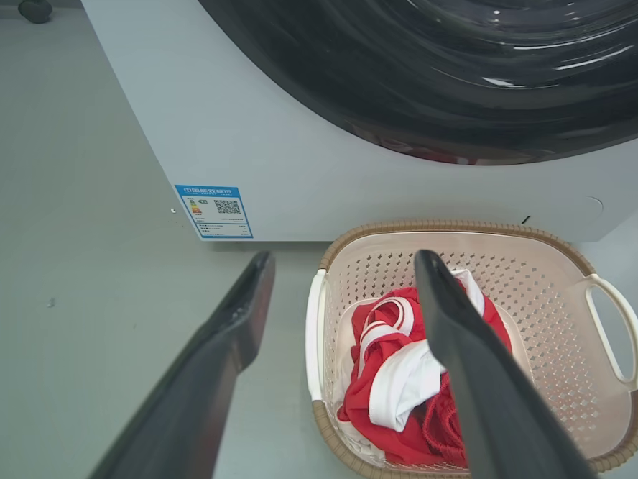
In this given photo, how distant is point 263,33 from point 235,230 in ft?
0.926

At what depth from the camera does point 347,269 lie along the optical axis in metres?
0.387

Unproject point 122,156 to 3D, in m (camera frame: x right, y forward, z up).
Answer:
(-0.340, 0.628, 0.144)

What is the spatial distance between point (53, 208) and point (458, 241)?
594mm

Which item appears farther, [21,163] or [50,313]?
[21,163]

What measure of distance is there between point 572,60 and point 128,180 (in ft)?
2.036

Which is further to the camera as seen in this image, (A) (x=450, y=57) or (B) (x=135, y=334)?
(B) (x=135, y=334)

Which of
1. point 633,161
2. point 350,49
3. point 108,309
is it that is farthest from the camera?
point 108,309

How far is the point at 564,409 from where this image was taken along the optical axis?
339mm

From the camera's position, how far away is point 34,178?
586 mm

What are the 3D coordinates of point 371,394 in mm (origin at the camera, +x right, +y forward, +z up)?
(48, 315, -143)

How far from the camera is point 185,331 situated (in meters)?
0.460

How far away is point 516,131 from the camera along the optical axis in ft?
0.971

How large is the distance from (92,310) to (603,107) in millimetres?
610

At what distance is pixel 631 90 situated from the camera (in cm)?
27.0

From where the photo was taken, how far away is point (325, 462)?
0.384m

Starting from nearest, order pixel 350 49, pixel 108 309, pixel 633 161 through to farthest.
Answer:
pixel 350 49 → pixel 633 161 → pixel 108 309

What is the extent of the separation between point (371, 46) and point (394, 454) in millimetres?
350

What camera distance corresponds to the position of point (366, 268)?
40.2 centimetres

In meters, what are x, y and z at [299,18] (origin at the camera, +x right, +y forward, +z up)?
(-0.013, 0.245, 0.154)

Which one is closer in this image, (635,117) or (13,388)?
(635,117)

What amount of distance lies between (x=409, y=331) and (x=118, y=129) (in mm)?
628

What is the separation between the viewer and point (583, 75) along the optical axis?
10.70 inches
